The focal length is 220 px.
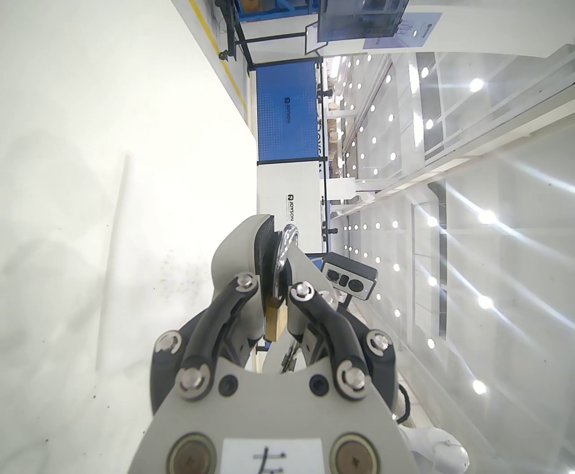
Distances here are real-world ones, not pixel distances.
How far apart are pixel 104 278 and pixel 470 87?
21.037ft

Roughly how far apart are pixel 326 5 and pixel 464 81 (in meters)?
4.376

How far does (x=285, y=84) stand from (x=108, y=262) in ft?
12.031

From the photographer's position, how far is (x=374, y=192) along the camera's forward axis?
6.962 metres

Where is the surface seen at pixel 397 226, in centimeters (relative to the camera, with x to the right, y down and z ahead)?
(362.6, -32.2, 653.3)

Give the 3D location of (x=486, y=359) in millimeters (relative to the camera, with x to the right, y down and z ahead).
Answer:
(4397, 2588, 4187)

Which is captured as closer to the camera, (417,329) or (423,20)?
(423,20)

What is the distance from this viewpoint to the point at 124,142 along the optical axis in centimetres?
19.2

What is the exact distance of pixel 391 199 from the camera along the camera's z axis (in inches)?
265.32

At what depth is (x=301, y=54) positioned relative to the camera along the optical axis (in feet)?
9.364

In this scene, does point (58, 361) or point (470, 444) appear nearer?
point (58, 361)

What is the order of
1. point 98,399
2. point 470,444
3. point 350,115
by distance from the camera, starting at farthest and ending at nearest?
point 350,115, point 470,444, point 98,399

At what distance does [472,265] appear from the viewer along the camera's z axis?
4594 millimetres

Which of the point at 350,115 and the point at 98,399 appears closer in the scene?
the point at 98,399

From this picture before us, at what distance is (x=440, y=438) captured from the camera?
435 mm

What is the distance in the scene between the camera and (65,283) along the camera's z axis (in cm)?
14.4

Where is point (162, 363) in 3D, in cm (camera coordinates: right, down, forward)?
(-3.9, 4.2, 7.0)

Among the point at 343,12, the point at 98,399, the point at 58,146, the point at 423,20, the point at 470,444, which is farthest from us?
the point at 470,444

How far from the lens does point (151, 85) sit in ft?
0.725

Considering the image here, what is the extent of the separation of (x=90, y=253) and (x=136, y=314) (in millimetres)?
81

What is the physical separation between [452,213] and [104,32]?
6.535m

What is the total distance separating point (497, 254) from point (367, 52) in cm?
456.1

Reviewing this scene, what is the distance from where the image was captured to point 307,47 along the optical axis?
236.4 cm
